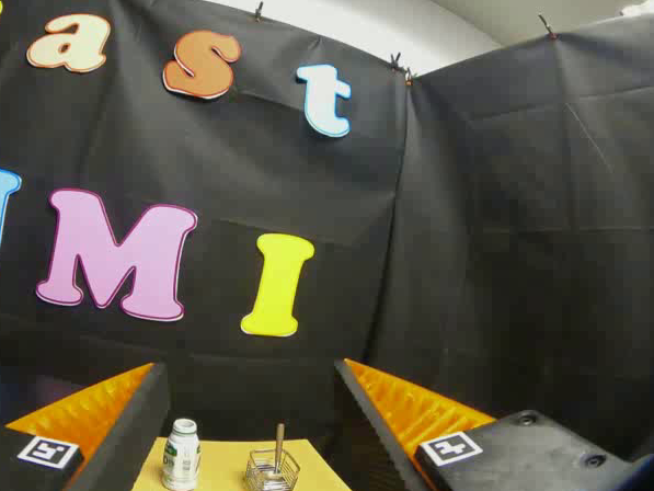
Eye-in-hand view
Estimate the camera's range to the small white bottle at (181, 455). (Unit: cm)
approximately 44.6 centimeters
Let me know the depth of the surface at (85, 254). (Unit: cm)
approximately 70.4 centimeters
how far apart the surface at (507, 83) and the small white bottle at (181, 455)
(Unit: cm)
approximately 124.0 centimeters
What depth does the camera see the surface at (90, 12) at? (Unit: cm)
approximately 63.7 centimeters
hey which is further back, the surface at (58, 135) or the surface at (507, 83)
the surface at (507, 83)
